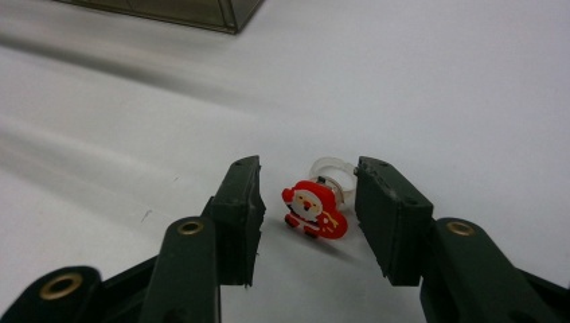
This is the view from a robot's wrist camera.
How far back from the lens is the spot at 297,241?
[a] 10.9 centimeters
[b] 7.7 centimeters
[a] 10.9 centimeters
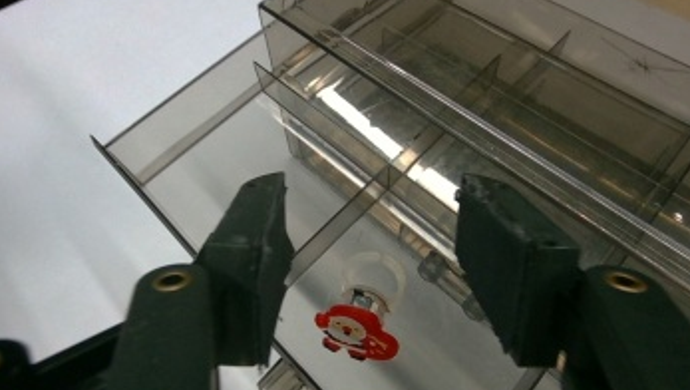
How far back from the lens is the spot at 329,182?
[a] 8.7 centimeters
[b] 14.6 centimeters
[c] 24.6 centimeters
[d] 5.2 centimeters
[c] 24.6 centimeters
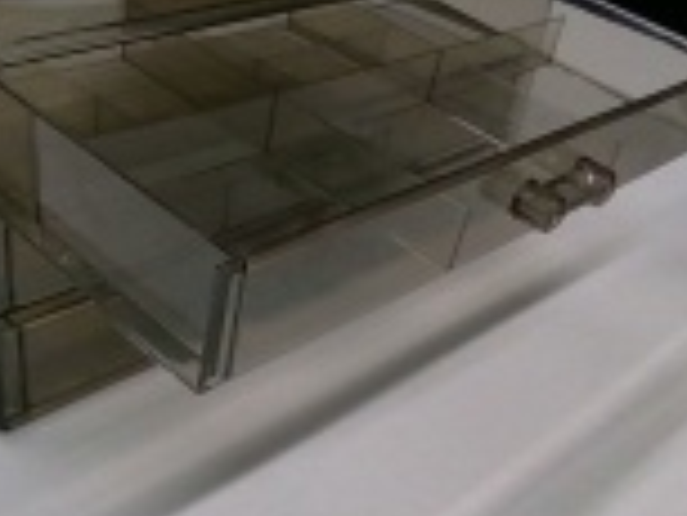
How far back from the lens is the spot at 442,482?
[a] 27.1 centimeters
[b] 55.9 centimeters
[a] 27.1 centimeters
